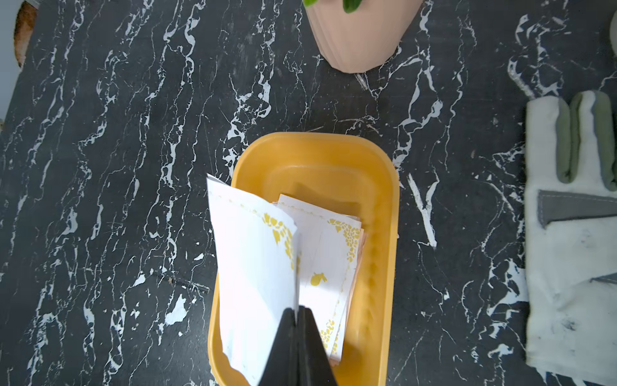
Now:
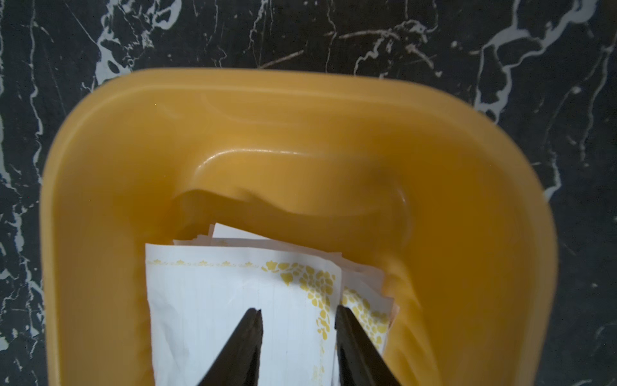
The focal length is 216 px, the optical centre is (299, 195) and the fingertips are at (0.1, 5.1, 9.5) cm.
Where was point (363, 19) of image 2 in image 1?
[348, 115]
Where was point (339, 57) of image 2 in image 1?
[338, 128]
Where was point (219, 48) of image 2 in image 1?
[286, 125]
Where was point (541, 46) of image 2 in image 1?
[421, 125]
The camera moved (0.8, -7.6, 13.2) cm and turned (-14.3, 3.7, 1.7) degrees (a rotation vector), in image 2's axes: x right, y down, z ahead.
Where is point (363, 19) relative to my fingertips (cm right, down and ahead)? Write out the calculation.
In image 1: (348, 115)
Lens distortion: small
Without the rotation = (348, 115) rotated by (14.3, -3.7, -1.7) degrees = (336, 46)
Parallax in x = 336 - 363 = -27 px
Pixels from centre = 336 - 299 = 37 px
Depth = (focal length * move right - pixels from centre * move ahead) / parallax = (216 * 0.8 - 37 * 13.2) / (-27) = (172.8 - 488.4) / (-27) = -315.6 / (-27) = 11.7 cm
Right of the camera: about 3.5 cm
Down from the camera: about -8.9 cm
From the fingertips = (right, down, depth) - fingertips = (3.5, -8.9, 11.7) - (0.1, 5.1, 9.5) = (3.4, -14.0, 2.2) cm
If I closed now, would that point be between the fingertips? no
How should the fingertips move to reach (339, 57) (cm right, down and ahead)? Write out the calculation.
In image 1: (338, 128)
Lens distortion: small, but non-square pixels can throw off triangulation
Estimated depth: about 11.9 cm
Right of the camera: about 2.2 cm
Down from the camera: about -7.1 cm
From the fingertips = (right, down, depth) - fingertips = (2.2, -7.1, 11.9) - (0.1, 5.1, 9.5) = (2.1, -12.2, 2.4) cm
If I closed now, would that point be between the fingertips? no
